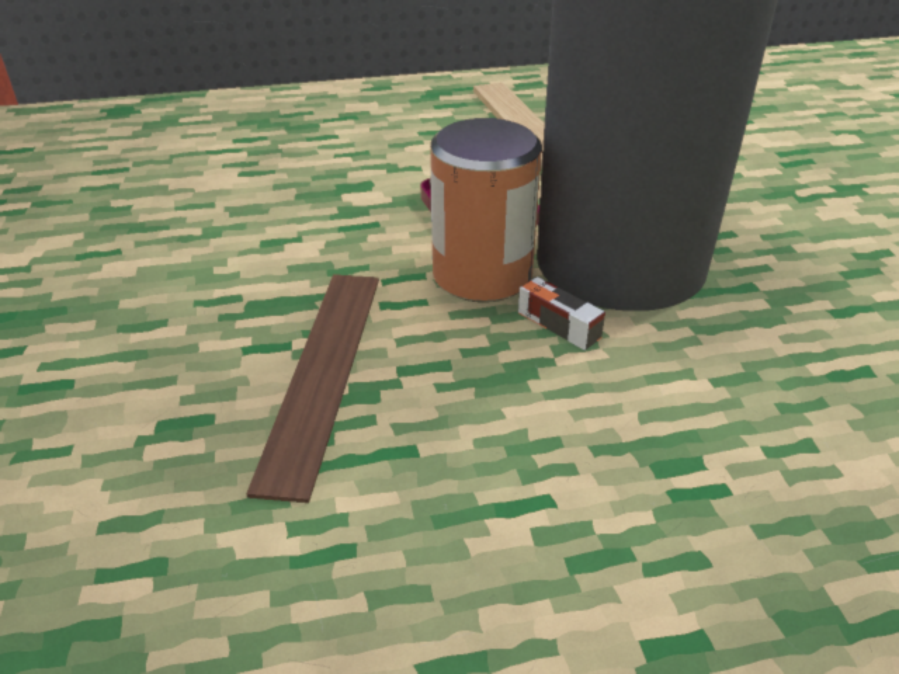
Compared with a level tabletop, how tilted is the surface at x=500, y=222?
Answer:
90°
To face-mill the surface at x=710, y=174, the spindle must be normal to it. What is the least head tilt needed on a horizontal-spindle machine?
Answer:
1°
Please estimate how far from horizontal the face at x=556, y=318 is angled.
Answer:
90°
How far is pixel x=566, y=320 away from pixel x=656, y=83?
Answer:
15.7 centimeters
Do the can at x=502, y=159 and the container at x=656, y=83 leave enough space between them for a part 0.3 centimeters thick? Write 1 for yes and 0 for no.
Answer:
1
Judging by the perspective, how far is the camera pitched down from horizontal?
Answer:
39°
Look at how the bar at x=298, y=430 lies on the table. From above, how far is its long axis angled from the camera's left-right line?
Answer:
84°
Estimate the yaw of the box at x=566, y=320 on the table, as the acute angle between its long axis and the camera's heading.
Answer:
45°
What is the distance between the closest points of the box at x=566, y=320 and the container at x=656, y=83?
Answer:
2.3 centimeters
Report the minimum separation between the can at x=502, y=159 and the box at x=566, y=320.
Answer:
1.3 centimeters
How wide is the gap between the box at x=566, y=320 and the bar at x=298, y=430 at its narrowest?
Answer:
10.4 centimeters
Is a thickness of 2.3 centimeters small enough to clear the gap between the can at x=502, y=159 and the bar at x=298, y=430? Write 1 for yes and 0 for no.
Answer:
1
